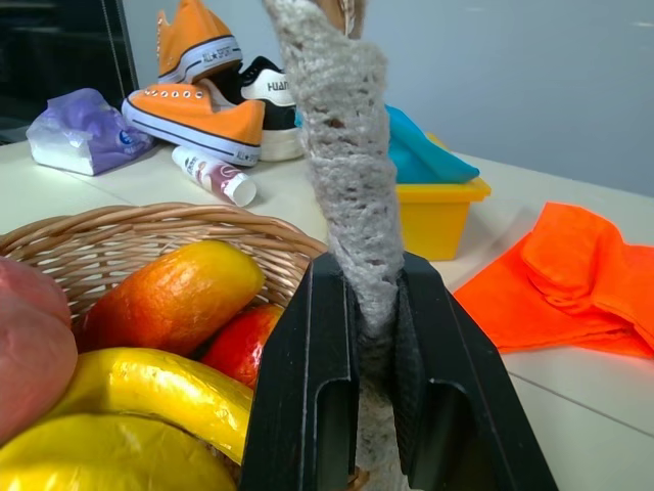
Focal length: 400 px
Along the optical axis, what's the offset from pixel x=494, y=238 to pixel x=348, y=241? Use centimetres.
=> approx. -32.9 cm
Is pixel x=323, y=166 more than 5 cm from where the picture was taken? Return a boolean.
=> true
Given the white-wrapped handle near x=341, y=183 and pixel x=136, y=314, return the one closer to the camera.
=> the white-wrapped handle near x=341, y=183
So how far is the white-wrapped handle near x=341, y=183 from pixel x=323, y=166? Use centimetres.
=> approx. 0.4 cm
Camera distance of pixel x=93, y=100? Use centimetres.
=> approx. 53.4 cm
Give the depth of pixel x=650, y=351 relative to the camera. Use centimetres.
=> approx. 27.1 cm
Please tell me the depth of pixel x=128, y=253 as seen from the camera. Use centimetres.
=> approx. 22.8 cm
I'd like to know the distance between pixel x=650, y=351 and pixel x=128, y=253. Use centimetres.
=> approx. 34.3 cm
